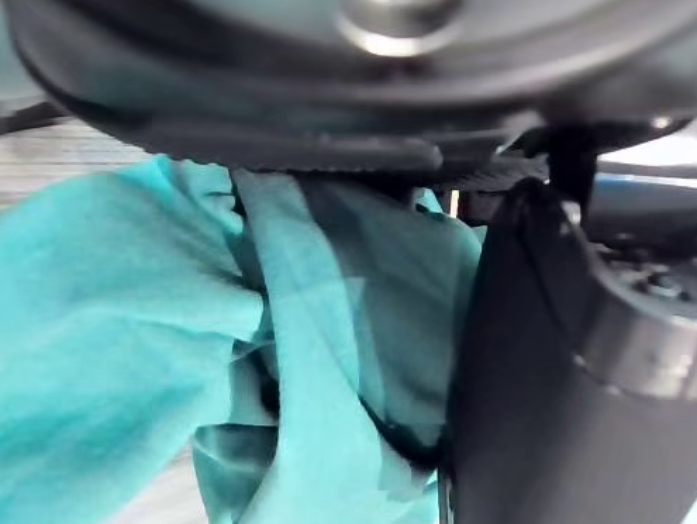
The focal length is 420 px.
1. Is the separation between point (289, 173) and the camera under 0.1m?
yes
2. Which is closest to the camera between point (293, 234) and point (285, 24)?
point (285, 24)
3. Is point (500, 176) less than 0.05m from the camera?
no
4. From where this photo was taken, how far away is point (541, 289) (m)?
approximately 0.052m
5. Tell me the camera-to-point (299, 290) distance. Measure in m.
approximately 0.078m
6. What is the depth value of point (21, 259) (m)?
approximately 0.077m
